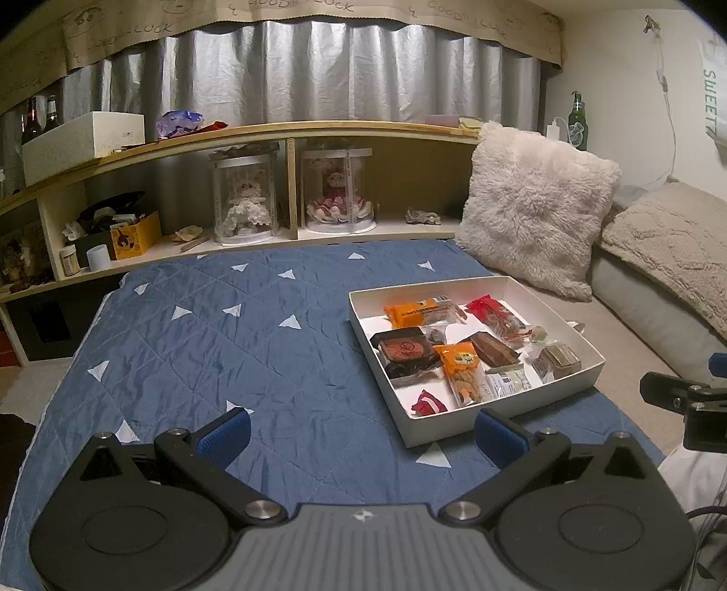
[request] Which one is farther, camera-wise: pixel 580,460 or pixel 423,301? Tell me briefly.
[reply] Pixel 423,301, I'd say.
[request] Determine the distance from pixel 580,460 to pixel 389,421. Roughly is fine. Answer in a sentence.
[reply] They're about 31 centimetres apart.
[request] For the log: distance between pixel 346,568 and pixel 517,438? Roughly is fine. Answer in a sentence.
[reply] I get 8 centimetres.
[request] Say whether pixel 517,438 is located less than 7 centimetres from the camera that shot this. Write 1 for yes and 0 for no.
[reply] 0
